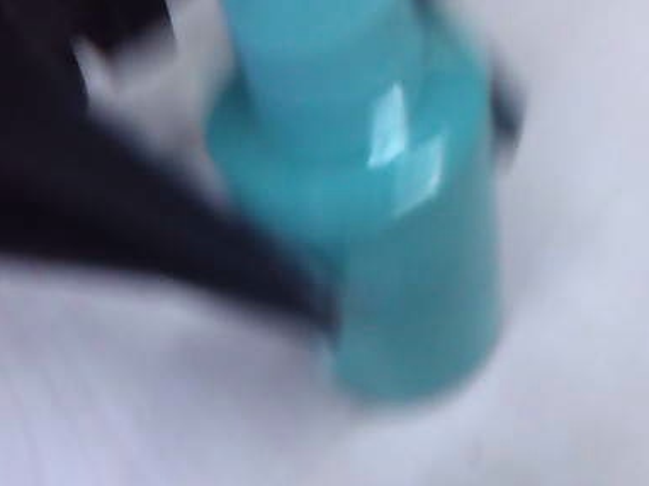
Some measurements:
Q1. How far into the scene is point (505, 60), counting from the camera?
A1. ~21.9 centimetres

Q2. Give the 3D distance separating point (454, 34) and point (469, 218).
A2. ~2.9 centimetres

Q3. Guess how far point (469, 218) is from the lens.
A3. ~12.8 centimetres

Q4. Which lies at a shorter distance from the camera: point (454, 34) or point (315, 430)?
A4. point (454, 34)

